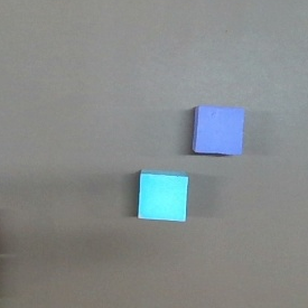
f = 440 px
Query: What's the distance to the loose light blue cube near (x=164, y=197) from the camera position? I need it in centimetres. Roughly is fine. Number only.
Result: 56
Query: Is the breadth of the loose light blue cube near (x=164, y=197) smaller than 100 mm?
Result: yep
